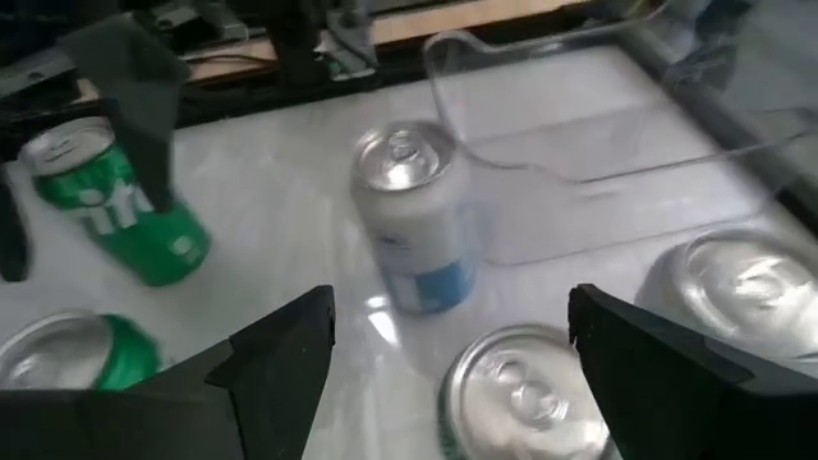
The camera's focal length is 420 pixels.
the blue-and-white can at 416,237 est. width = 62 millimetres.
